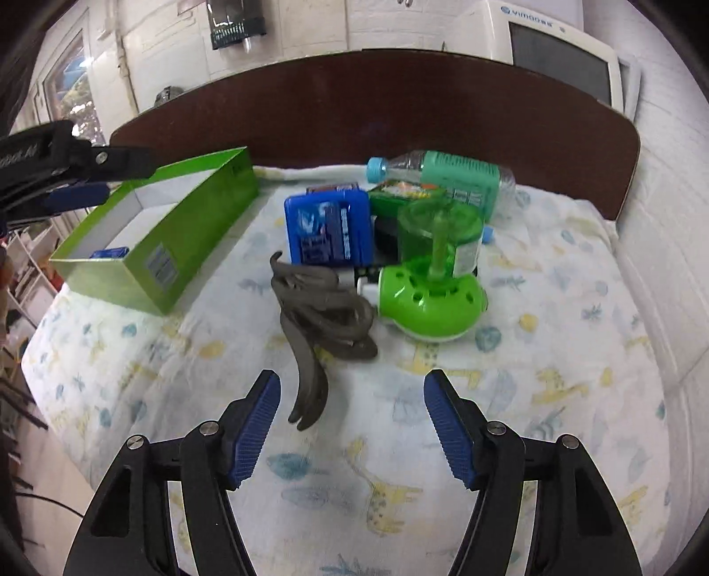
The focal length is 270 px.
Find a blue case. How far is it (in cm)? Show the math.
Pixel: (330, 231)
Edges: (287, 234), (373, 225)
Apparent size = √((373 - 287)² + (234 - 225)²) = 86 px
Actual size ≈ 5.8 cm
Depth = focal length × actual size / apparent size = 270 × 5.8 / 86 = 18.2 cm
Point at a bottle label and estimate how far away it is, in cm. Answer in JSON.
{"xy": [461, 181], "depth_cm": 22.2}
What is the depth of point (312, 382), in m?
0.125
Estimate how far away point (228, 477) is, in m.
0.059
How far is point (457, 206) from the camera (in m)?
0.129
